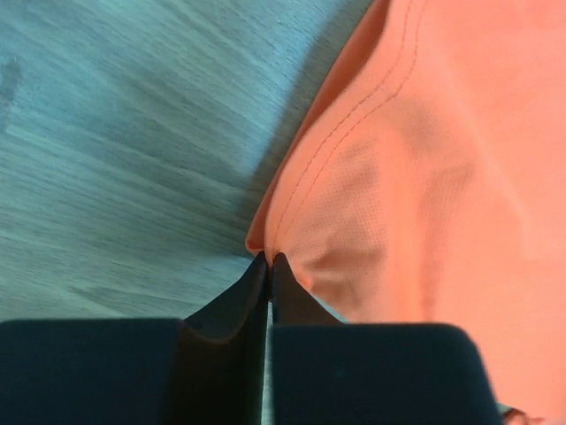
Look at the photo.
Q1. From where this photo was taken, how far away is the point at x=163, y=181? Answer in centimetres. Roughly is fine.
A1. 13 centimetres

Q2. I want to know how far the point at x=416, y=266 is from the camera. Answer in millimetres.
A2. 178 millimetres

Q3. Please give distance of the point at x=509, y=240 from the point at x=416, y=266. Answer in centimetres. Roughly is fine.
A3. 6 centimetres

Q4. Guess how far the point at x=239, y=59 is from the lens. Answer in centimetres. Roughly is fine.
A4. 11 centimetres

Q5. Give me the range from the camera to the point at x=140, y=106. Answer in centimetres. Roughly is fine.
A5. 11 centimetres

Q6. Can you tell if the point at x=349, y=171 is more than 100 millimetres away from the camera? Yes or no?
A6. Yes

